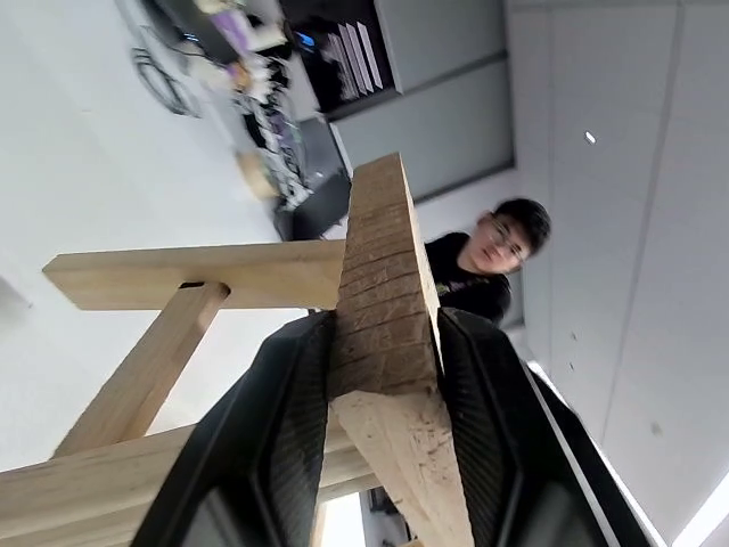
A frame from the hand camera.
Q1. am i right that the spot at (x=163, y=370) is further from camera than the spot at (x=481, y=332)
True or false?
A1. True

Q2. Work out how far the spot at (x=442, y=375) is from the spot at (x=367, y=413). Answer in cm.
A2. 2.1 cm

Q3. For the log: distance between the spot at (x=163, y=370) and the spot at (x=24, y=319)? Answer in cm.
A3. 16.4 cm

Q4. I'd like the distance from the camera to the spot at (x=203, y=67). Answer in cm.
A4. 74.0 cm

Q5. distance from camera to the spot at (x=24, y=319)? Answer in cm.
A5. 22.2 cm

